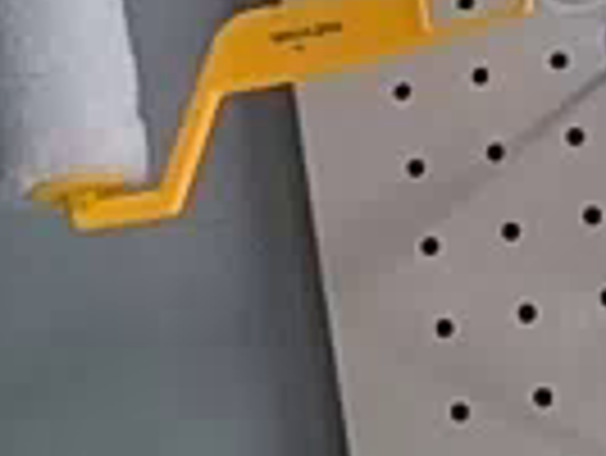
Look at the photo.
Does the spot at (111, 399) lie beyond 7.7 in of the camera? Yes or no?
yes
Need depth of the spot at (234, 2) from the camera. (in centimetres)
about 41.2 cm
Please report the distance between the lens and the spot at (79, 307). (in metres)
about 0.408 m
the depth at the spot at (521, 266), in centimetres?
about 34.2 cm
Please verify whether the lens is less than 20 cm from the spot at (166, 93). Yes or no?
no
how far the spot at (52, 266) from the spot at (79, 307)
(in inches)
about 0.8 in
